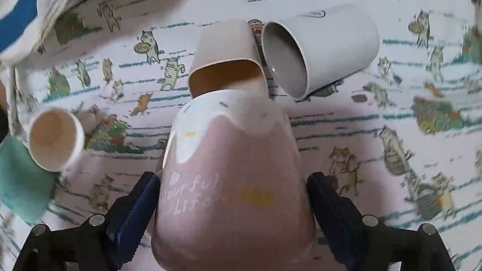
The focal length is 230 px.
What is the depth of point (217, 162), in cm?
9.2
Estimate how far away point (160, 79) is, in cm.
31.4
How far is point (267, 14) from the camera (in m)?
0.26
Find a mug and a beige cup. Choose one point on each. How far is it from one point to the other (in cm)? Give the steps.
Mug: pixel (234, 211), depth ≈ 8.1 cm
Beige cup: pixel (226, 44), depth ≈ 20.5 cm
Offset across the image ≈ 10.3 cm
Depth offset = 20.5 − 8.1 = 12.4 cm
Total distance = √(offset across the image² + depth offset²) = √(10.3² + 12.4²) = 16.1 cm
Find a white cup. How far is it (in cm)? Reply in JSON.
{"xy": [309, 50], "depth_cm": 17.4}
